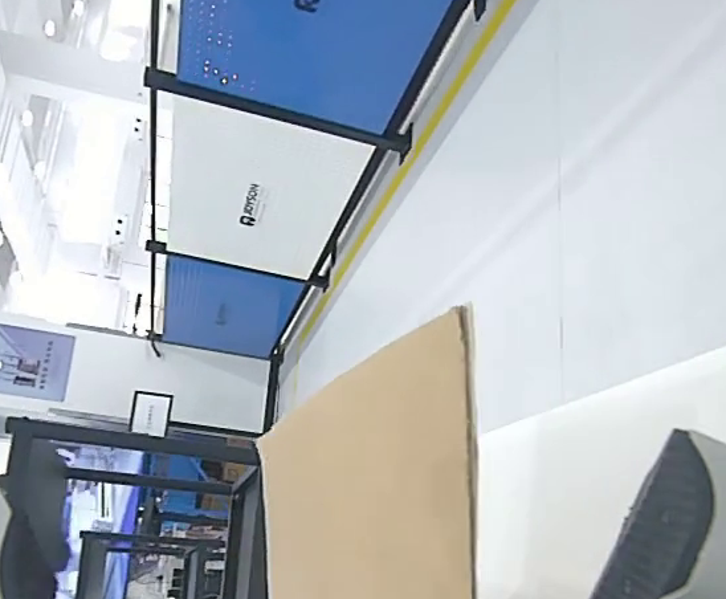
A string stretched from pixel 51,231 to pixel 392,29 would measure 4.19 m.
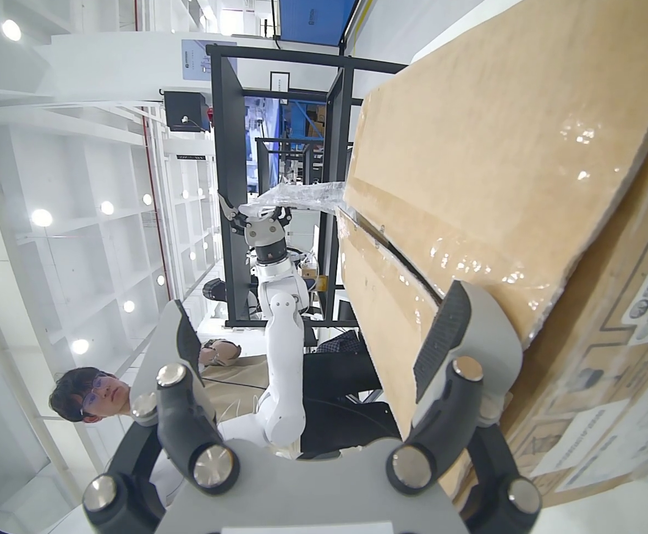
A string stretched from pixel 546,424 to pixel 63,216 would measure 4.94 m.
